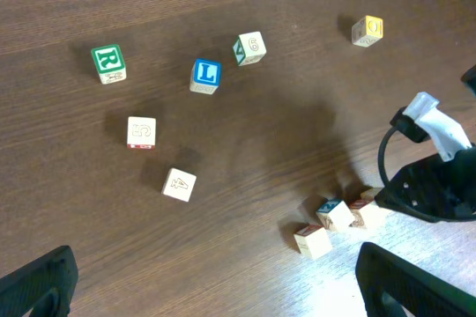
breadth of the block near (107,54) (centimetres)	3.1
